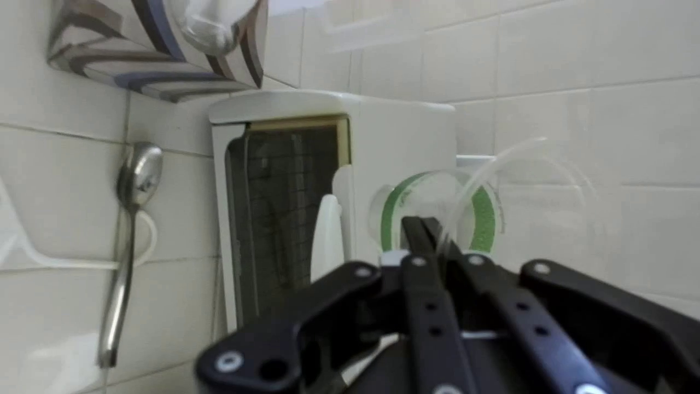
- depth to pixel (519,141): 504 millimeters
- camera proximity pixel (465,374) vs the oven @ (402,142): pixel (465,374)
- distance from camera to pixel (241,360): 85 millimeters
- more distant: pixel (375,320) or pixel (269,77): pixel (269,77)
